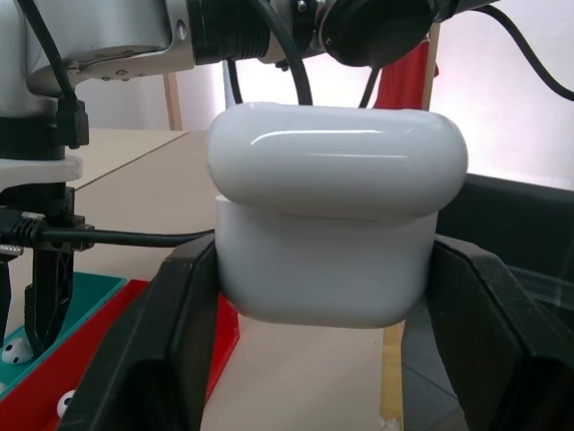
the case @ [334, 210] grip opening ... 5cm
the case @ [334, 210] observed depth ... 8cm
